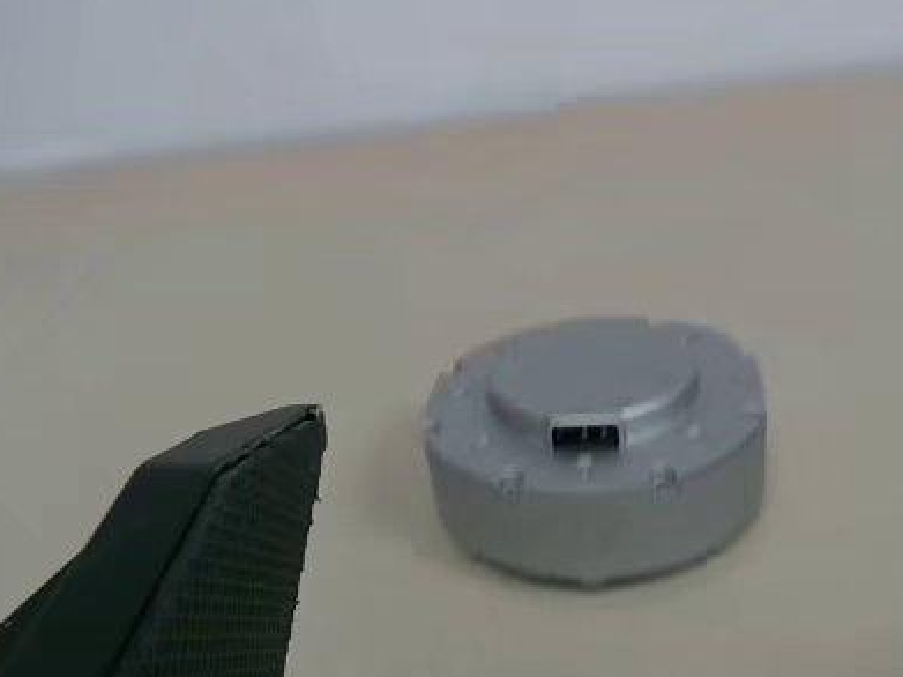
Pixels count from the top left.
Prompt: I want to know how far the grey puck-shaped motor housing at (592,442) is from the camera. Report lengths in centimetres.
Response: around 20.4 centimetres

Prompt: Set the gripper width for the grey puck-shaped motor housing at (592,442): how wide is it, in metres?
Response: around 0.077 metres

